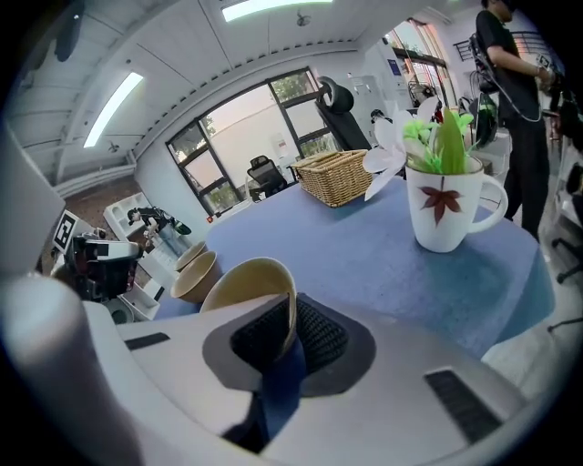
Q: Give me the range from the camera to pixel 304,124. Measure in metres. Answer in a sentence.
A: It's about 2.60 metres away.
Q: How far away from the viewer does pixel 413,207 sit? Measure in metres. Answer in a sentence.
A: That's 0.12 metres.
Q: Figure out whether pixel 265,137 or pixel 363,112 is nearer the camera. Tell me briefly.
A: Pixel 363,112.
Q: pixel 219,180 vs pixel 283,171, which is further away
Answer in a sentence.
A: Pixel 219,180 is farther.
